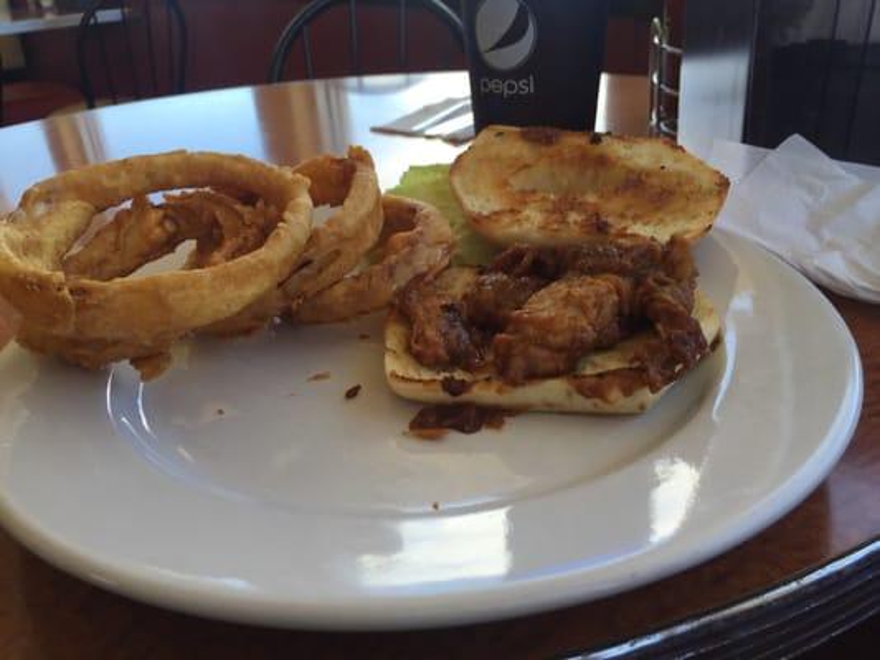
Depth check: which is nearer the camera, the lettuce leaf or the onion ring near (324,238)? The onion ring
So is the white paper napkin near (808,213) further from the camera than 73 cm, would you say? (Y/N) N
depth from camera for the toasted bun top
(Unit: centimetres) 53.1 cm
Please tell me the depth of the shredded pork meat as seen from the camera. (Unit: centimetres) 41.2 cm
depth of the pulled pork sandwich
(Unit: centimetres) 43.0 cm
Order the spot at (539,170) and the spot at (818,416) by distance to the camera: which is closest? The spot at (818,416)
is the spot at (542,230) further away than 110 cm from cam
(Y/N) N
Can you estimate how far the shredded pork meat near (563,309) is from the spot at (542,230), in centimetres? 8.6 cm
